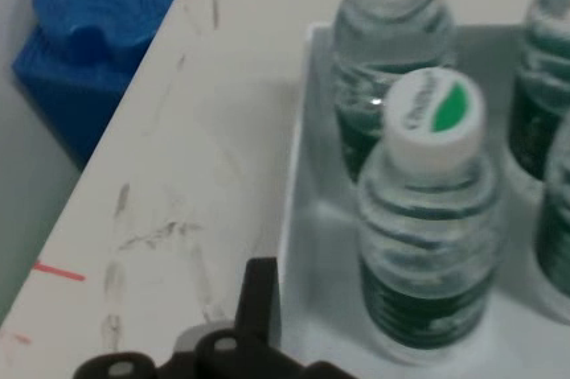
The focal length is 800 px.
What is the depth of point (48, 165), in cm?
71.2
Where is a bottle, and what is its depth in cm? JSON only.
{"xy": [394, 27], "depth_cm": 31.8}
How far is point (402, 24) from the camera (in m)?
0.317
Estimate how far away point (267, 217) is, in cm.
45.8
